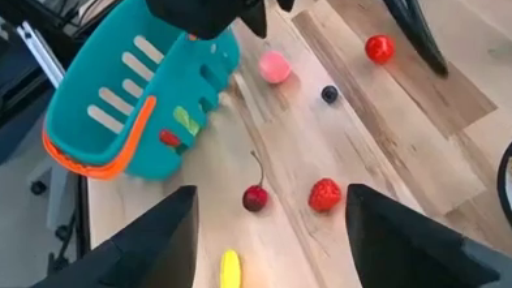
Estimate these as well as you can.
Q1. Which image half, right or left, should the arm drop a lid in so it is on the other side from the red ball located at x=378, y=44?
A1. Left

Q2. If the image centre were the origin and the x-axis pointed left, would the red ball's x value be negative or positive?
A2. Negative

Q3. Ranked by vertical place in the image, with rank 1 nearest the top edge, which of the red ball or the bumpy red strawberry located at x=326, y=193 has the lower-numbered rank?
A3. The red ball

